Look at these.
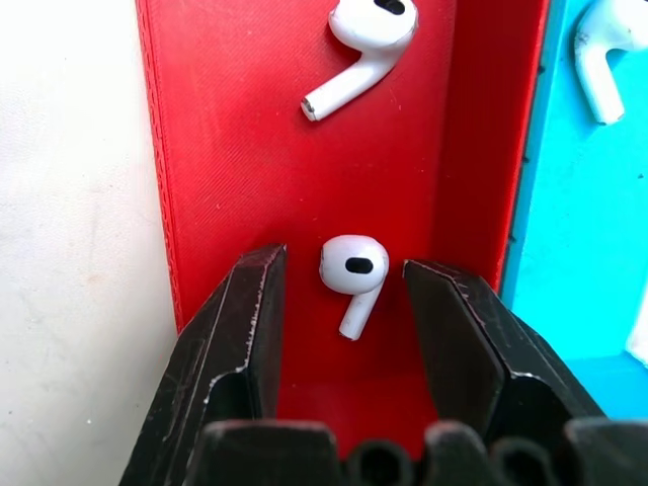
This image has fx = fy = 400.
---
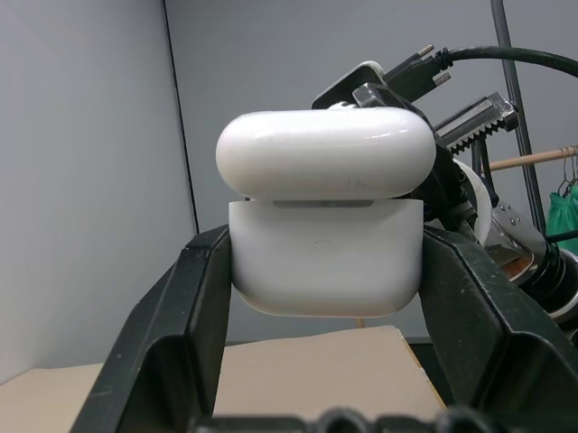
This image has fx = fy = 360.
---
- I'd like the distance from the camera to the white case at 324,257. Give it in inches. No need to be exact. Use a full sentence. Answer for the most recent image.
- The camera is separated from the white case at 324,257 by 3 inches.
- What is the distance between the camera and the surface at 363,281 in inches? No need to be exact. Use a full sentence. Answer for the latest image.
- Judging by eye, the surface at 363,281 is 3 inches from the camera.
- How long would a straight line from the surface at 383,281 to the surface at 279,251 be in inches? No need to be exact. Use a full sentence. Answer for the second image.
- A string stretched from the surface at 383,281 to the surface at 279,251 would measure 1 inch.
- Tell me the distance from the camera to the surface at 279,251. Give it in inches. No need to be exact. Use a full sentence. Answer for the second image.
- The camera sees the surface at 279,251 at a depth of 4 inches.
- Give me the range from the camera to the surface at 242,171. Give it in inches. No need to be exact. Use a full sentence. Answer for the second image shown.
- The distance between the lens and the surface at 242,171 is 3 inches.
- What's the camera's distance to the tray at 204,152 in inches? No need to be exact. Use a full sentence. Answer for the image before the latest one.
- Along the camera's viewing axis, the tray at 204,152 is 4 inches out.
